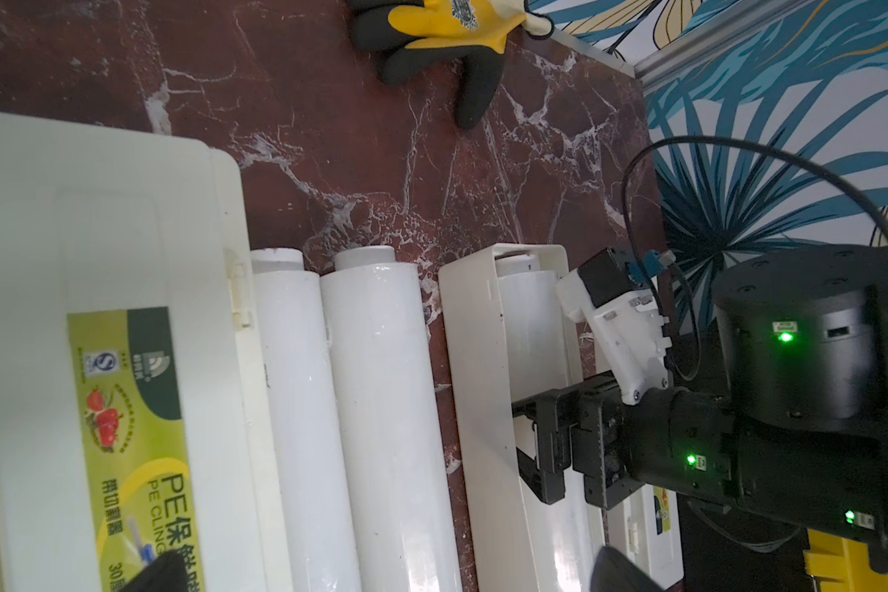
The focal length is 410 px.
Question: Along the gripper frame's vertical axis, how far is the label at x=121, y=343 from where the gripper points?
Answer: 2.1 cm up.

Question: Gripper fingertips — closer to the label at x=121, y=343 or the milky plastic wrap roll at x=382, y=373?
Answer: The label.

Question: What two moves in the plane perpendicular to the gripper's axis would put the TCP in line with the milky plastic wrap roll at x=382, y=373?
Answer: 0.2 cm left, 4.2 cm down.

